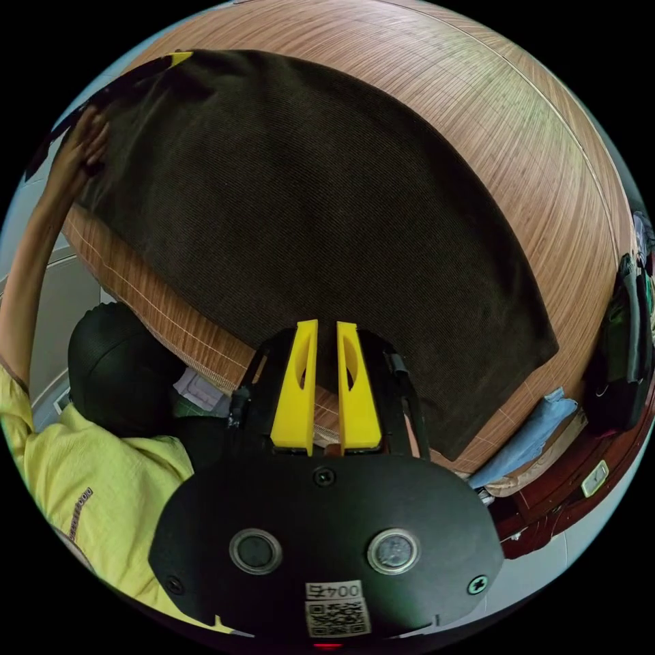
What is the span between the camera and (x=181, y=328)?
0.852ft

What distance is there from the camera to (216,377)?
0.969ft

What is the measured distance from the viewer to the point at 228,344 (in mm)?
267

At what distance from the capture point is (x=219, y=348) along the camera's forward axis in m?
0.270

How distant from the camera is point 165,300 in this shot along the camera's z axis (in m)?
0.240

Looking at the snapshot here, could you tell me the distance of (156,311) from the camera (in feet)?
0.811
